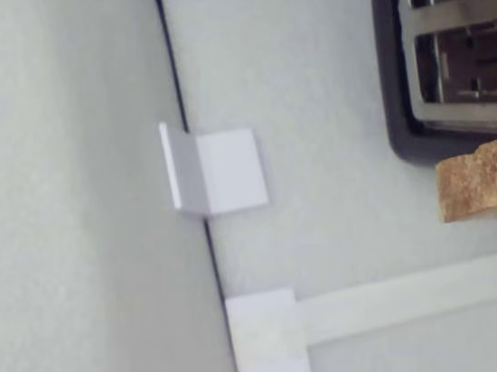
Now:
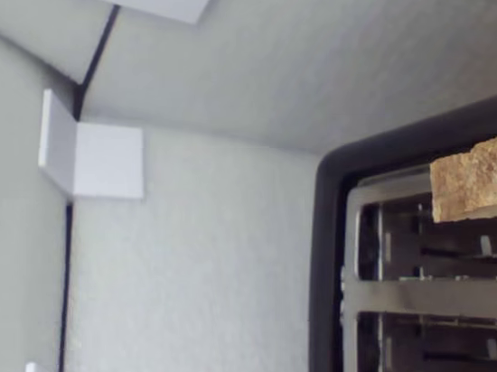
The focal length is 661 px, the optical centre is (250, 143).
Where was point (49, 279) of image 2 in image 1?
[157, 60]
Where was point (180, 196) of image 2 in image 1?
out of view
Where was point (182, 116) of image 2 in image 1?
out of view
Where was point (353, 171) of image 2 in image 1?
out of view
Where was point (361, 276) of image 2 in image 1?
[414, 5]
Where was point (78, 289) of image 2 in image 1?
[182, 64]
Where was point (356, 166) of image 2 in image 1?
out of view
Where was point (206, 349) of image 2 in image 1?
[296, 93]
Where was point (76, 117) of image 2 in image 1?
out of view
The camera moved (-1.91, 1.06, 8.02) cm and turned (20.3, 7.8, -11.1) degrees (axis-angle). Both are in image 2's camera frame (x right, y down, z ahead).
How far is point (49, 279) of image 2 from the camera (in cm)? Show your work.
Match in image 1: (157, 60)
Lens distortion: small
With the camera's turn undone = (157, 60) rotated by (-20.3, -7.8, 11.1) degrees = (56, 271)
Disparity in y = 271 − 279 = -8 px, too small to triangulate
Estimated depth ≈ 50.1 cm
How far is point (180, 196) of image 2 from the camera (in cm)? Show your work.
Match in image 1: out of view, so can't triangulate
Estimated depth ≈ 61.4 cm
